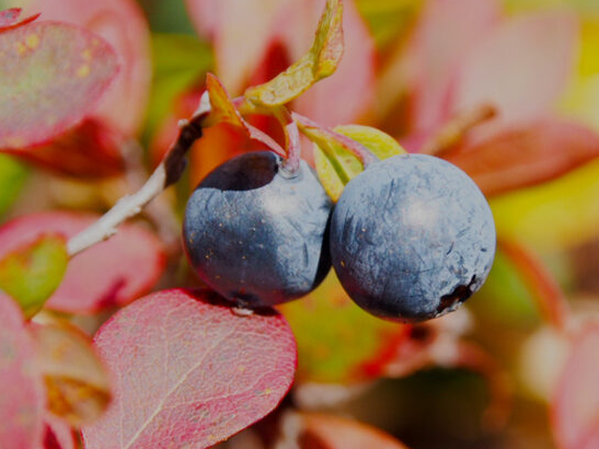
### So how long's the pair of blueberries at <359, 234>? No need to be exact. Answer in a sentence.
The estimated length of the pair of blueberries at <359, 234> is 2 centimeters.

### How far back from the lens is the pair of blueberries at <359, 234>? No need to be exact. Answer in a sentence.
The picture puts the pair of blueberries at <359, 234> at a depth of 7 centimeters.

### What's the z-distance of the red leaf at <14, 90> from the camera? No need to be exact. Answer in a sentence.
From where the picture was taken, the red leaf at <14, 90> is about 7 centimeters away.

